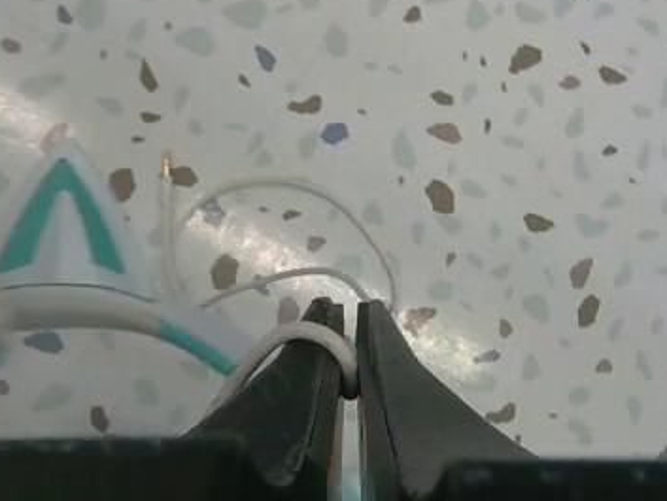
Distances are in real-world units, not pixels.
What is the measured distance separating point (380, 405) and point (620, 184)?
1.322 ft

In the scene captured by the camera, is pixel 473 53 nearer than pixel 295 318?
No

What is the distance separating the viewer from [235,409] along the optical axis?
0.294 ft

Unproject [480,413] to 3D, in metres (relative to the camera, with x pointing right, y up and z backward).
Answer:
(0.084, -0.092, -0.424)

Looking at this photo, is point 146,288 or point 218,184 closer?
point 146,288

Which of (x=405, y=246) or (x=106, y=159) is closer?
(x=106, y=159)

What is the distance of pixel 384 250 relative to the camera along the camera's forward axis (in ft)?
1.378

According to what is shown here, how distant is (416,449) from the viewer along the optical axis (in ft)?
0.248

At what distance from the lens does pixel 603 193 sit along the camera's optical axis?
0.448 m

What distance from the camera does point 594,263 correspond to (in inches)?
17.46

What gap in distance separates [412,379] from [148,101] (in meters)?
0.336

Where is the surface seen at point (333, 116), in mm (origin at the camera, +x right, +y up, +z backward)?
(0, 76, -420)

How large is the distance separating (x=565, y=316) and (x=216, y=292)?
0.204m

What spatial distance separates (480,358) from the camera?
42.6cm

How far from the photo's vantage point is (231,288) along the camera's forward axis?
0.403 metres

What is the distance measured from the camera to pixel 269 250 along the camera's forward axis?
408 mm

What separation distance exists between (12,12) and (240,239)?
169mm
